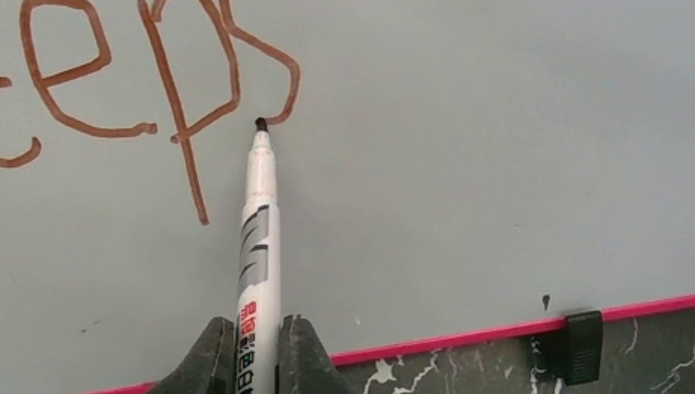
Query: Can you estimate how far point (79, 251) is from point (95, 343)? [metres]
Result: 0.043 meters
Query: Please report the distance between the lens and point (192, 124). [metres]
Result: 0.189 meters
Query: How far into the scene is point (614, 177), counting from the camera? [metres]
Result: 0.217 meters
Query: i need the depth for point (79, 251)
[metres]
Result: 0.208 meters
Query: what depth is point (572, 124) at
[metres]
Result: 0.204 meters
